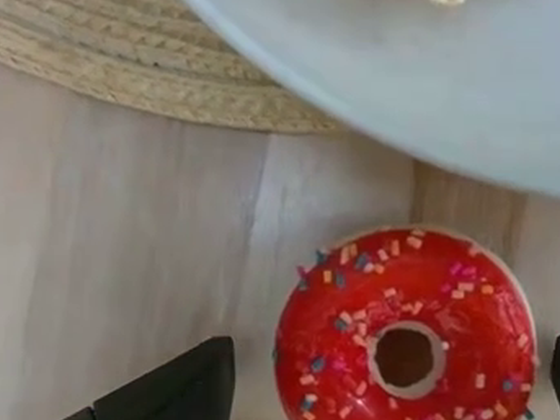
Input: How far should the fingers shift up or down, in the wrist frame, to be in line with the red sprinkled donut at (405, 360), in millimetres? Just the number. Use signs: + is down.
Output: -5
